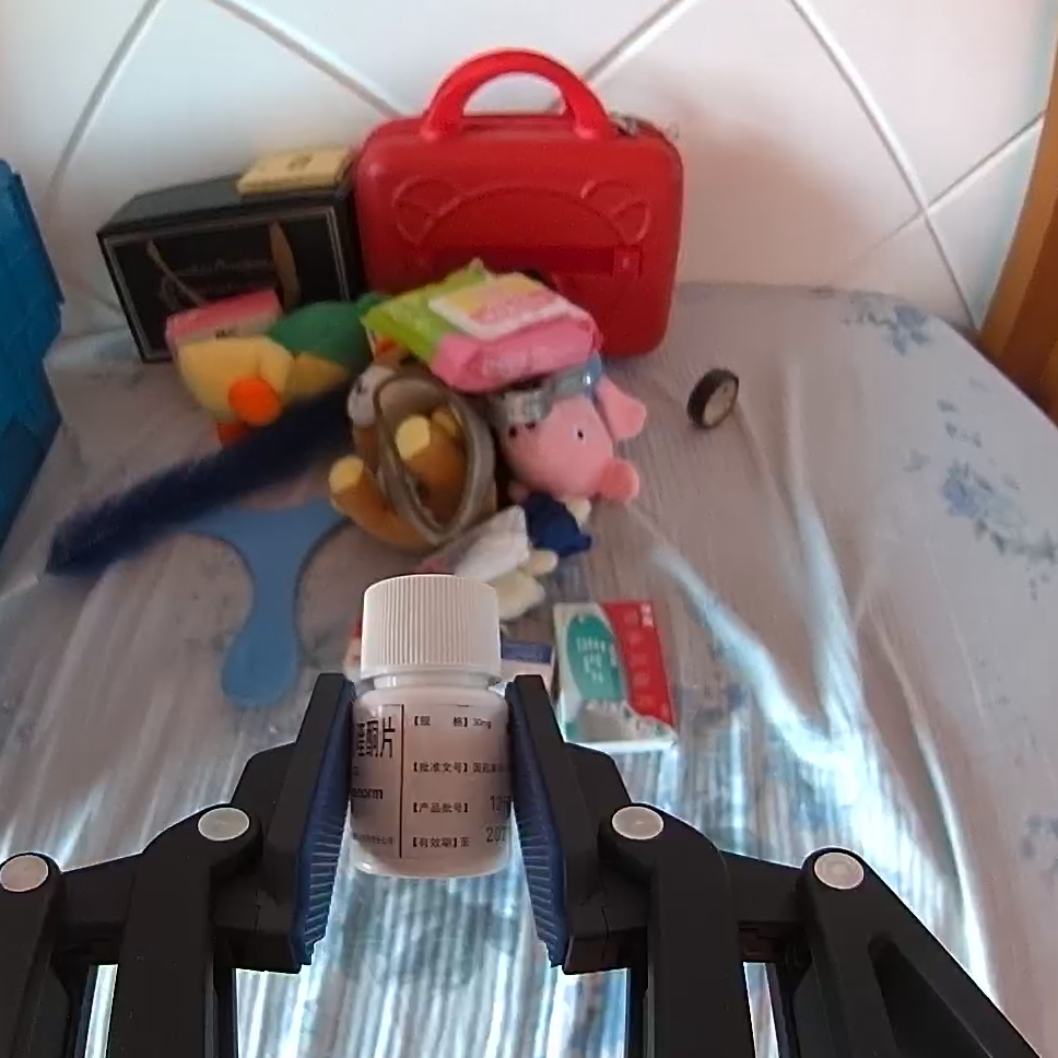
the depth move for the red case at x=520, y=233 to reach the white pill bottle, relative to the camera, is closer
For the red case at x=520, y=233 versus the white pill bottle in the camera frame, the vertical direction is up.
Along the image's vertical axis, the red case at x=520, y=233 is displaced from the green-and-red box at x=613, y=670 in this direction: up.
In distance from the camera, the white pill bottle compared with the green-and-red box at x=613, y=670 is closer.
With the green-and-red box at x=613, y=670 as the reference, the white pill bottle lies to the left in the picture.
